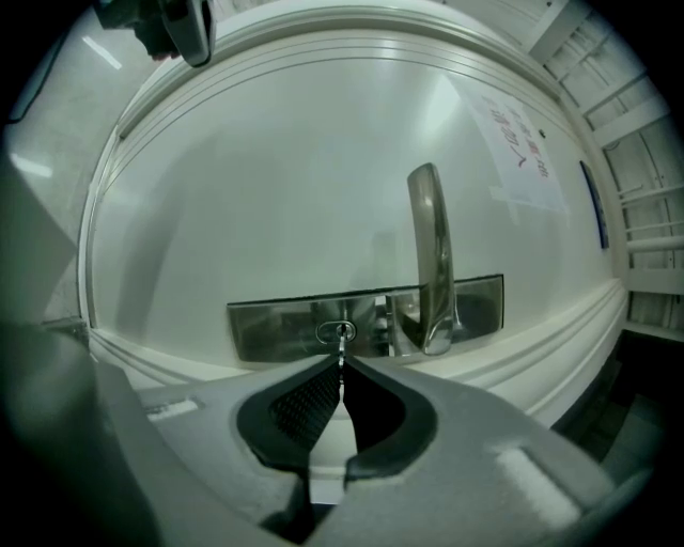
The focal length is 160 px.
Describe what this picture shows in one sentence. A gripper with black fingertips holds a key at the keyhole of a white door, below a piece of paper with red writing taped to the door.
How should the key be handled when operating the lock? Grip it firmly, keep it lined up with the keyhole, and turn it gently without forcing it.
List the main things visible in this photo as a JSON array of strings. ["white door", "metal door handle", "metal lock plate", "keyhole", "key", "white paper with red writing", "gripper with black fingertips"]
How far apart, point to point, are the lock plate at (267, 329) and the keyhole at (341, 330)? About 3.1 in
